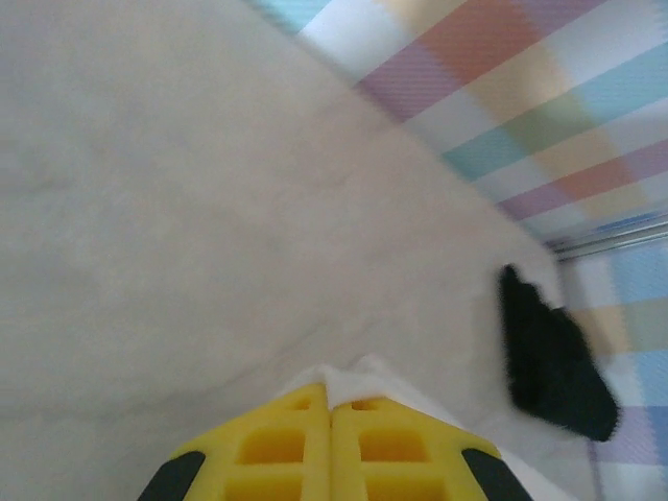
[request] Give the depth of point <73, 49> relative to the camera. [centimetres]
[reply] 24.0 centimetres
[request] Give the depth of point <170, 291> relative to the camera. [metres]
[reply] 0.243 metres
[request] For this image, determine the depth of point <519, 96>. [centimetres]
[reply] 46.6 centimetres
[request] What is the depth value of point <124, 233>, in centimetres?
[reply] 23.3 centimetres
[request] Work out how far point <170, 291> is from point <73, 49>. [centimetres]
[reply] 15.5 centimetres
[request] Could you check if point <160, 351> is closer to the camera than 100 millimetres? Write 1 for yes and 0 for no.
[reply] 0
